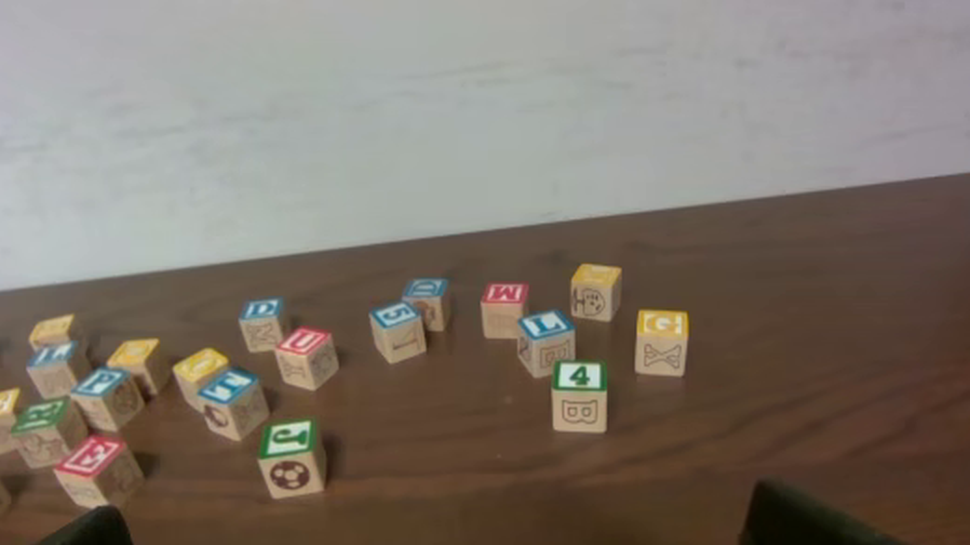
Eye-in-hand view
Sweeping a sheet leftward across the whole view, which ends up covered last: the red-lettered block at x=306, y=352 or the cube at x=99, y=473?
the cube
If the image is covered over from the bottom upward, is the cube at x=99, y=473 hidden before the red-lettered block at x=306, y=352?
yes
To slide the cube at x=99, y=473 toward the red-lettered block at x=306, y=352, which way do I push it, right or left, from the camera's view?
right
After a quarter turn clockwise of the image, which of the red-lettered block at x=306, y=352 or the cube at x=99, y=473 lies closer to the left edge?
the cube
